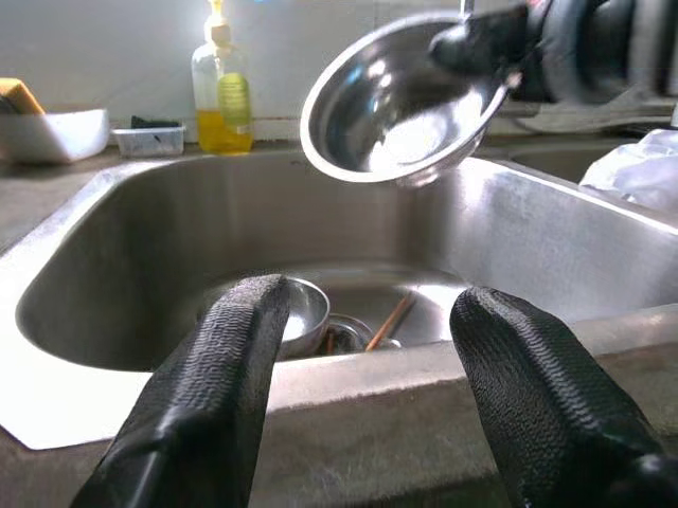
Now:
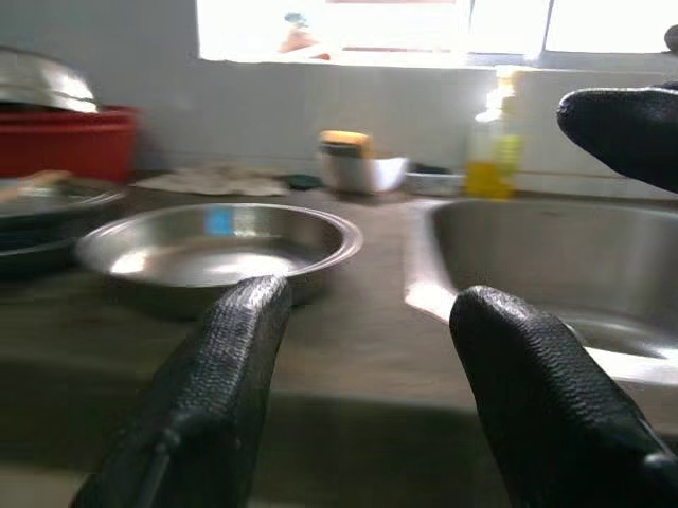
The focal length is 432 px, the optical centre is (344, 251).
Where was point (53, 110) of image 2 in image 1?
out of view
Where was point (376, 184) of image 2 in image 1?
[66, 149]
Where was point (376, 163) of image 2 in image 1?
[53, 120]
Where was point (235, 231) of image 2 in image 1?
out of view
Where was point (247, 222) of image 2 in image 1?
out of view
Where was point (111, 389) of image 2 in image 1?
out of view
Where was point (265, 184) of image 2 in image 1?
out of view
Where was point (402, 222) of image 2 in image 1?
[63, 198]
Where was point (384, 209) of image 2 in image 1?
[60, 181]
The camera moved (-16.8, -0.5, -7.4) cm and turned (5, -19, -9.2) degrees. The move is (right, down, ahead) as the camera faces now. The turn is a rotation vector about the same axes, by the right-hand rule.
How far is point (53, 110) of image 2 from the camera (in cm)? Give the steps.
In image 1: out of view, so can't triangulate
Depth ≈ 53.8 cm
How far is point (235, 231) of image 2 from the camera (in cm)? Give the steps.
In image 1: out of view, so can't triangulate
Depth ≈ 39.2 cm
